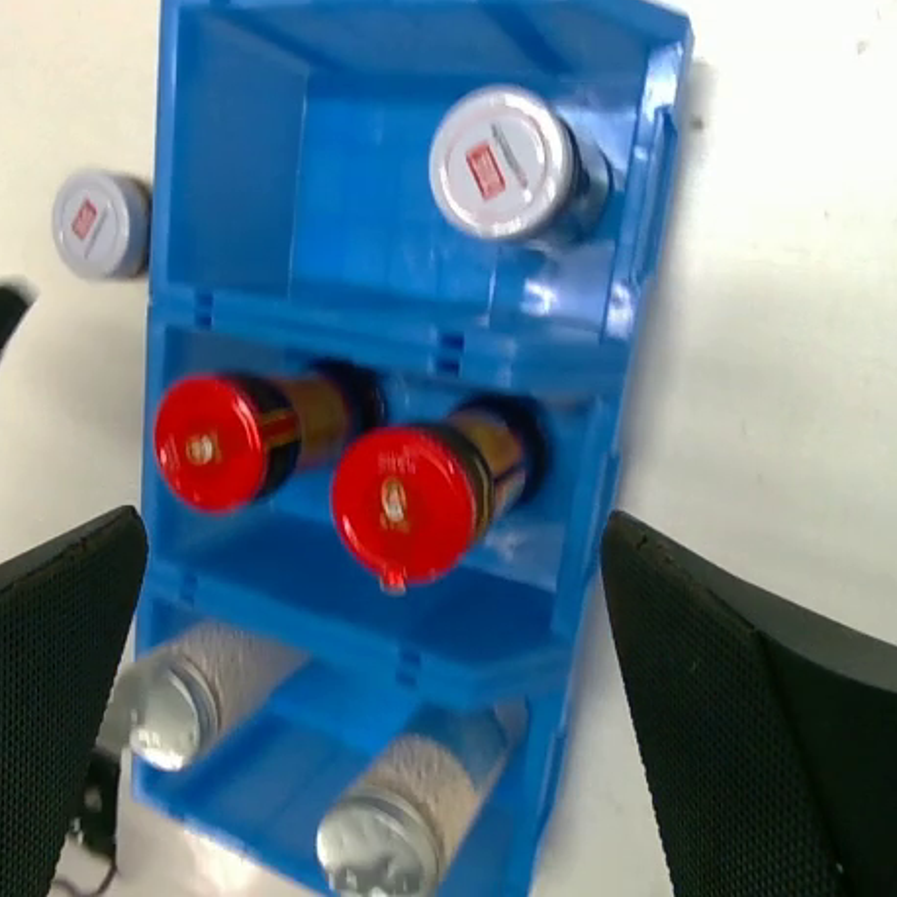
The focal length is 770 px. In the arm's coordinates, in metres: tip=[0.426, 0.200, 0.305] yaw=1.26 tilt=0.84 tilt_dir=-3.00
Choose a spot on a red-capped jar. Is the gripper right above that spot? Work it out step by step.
Red-capped jar: pixel (424, 490)
Where the gripper would land: (614, 407)
Gap right in the picture ≈ -0.060 m
Gap up in the picture ≈ -0.030 m
Picture right, in the arm's axes = (cos(yaw), sin(yaw)) = (cos(1.26), sin(1.26)) = (0.306, 0.952)
Picture up, in the arm's axes = (-sin(yaw), cos(yaw)) = (-0.952, 0.306)
Move = gap right × picture right + gap up × picture up = -0.060 × (0.306, 0.952) + (-0.030) × (-0.952, 0.306) = (0.010, -0.066) m
New position = tip + move = (0.426, 0.200) + (0.010, -0.066) = (0.436, 0.134) m
Length of the move = √(0.010² + (-0.066)²) = 0.067 m
Lined up (within 0.02 m)? 0.067 ≥ 0.02, so no
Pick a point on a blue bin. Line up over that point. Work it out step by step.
Blue bin: pixel (306, 245)
Where the gripper would land: (614, 407)
Gap right in the picture ≈ -0.201 m
Gap up in the picture ≈ 0.084 m
Picture right, in the arm's axes = (cos(yaw), sin(yaw)) = (cos(1.26), sin(1.26)) = (0.306, 0.952)
Picture up, in the arm's axes = (-sin(yaw), cos(yaw)) = (-0.952, 0.306)
Move = gap right × picture right + gap up × picture up = -0.201 × (0.306, 0.952) + 0.084 × (-0.952, 0.306) = (-0.141, -0.166) m
New position = tip + move = (0.426, 0.200) + (-0.141, -0.166) = (0.285, 0.034) m
Length of the move = √((-0.141)² + (-0.166)²) = 0.218 m
Lined up to begin with (within 0.02 m)? 0.218 ≥ 0.02, so no
